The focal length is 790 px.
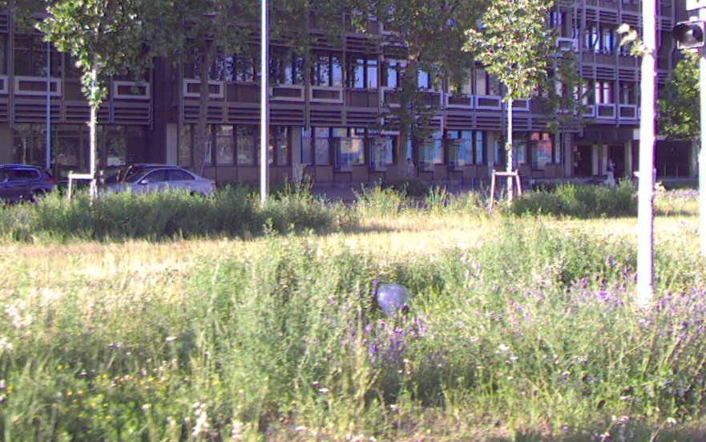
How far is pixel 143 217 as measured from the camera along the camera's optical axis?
41.2ft

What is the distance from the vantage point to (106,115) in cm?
3798

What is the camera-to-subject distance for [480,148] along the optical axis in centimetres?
5242

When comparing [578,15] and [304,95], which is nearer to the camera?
[304,95]

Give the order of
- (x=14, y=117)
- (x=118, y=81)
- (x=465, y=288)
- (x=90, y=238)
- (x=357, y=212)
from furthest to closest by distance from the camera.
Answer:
(x=118, y=81)
(x=14, y=117)
(x=357, y=212)
(x=90, y=238)
(x=465, y=288)

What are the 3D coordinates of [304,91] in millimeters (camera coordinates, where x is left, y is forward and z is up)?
(2667, 42099, 6713)

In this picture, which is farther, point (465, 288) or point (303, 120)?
point (303, 120)

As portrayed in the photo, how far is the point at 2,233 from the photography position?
11137mm

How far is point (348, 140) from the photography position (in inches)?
1858

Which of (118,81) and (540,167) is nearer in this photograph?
(118,81)

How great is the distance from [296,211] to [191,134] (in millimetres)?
26391

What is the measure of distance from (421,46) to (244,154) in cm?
1139

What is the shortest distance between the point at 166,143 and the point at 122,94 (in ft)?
12.6

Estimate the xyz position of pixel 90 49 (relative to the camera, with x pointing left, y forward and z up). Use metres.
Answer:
(4.85, 13.90, 3.02)

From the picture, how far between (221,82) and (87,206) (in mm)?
27461

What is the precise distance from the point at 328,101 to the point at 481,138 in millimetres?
13285

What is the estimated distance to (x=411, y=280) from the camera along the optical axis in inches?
272

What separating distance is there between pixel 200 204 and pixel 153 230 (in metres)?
1.19

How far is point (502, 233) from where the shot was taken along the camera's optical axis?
7.84 metres

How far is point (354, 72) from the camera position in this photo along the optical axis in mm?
48569

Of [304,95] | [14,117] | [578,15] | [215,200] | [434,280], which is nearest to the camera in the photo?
[434,280]

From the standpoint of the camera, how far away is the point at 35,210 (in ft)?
39.1

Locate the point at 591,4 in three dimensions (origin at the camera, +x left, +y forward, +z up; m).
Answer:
(-17.39, 60.15, 15.44)
